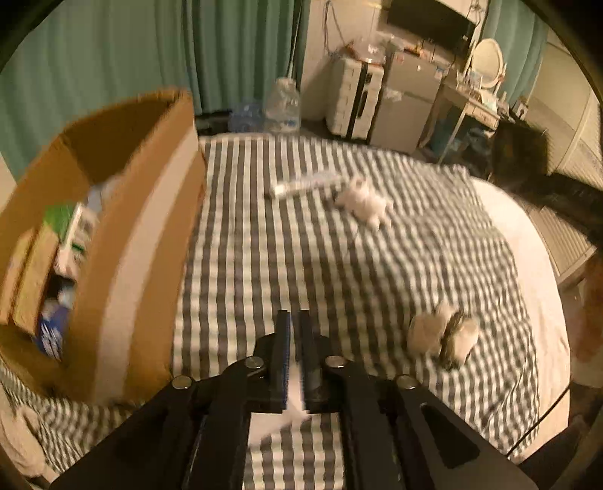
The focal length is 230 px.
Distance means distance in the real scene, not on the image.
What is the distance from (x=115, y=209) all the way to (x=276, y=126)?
1.37 meters

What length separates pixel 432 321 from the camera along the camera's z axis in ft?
0.65

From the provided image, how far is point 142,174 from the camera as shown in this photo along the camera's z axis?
11.8 centimetres

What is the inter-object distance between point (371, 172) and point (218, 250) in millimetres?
254

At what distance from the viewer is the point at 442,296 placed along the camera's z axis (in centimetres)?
23.3

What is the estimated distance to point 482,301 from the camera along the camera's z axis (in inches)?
9.24

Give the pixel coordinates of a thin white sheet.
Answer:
(292, 400)

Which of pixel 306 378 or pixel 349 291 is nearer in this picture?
pixel 306 378

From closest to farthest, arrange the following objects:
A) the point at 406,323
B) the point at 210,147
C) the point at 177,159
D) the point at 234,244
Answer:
the point at 177,159 < the point at 406,323 < the point at 234,244 < the point at 210,147

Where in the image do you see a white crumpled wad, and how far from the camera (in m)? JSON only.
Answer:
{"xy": [364, 204], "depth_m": 0.262}

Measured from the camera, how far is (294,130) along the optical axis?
128.3 cm

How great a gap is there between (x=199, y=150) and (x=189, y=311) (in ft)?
0.56

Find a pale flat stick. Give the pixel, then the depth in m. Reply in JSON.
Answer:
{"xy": [305, 185], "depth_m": 0.291}

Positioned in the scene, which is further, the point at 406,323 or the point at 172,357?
the point at 406,323

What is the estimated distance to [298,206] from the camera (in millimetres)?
281

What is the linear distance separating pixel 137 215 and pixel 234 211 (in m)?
0.15

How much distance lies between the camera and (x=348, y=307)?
219 mm

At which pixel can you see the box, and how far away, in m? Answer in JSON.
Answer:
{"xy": [113, 226], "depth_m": 0.096}

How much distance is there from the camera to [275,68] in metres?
1.32

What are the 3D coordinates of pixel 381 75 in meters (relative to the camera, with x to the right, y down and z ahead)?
(0.538, -1.089, 0.992)

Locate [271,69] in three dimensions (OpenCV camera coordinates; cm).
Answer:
(-15.6, -142.2, 131.8)
